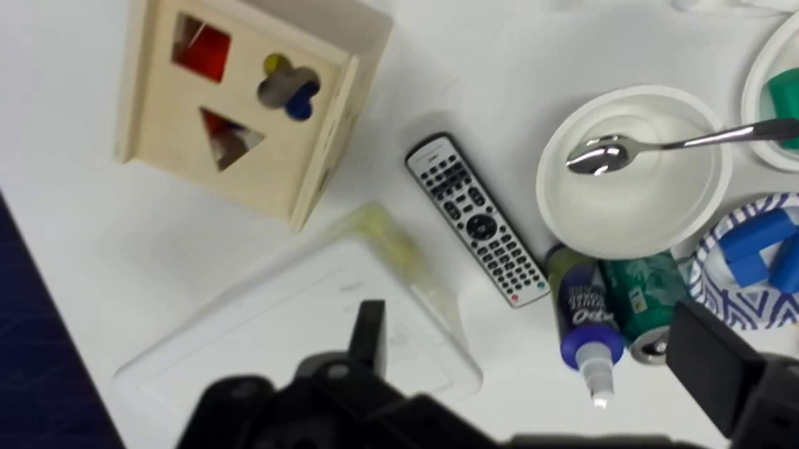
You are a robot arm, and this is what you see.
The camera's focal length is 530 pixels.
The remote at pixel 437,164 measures 49 mm across.
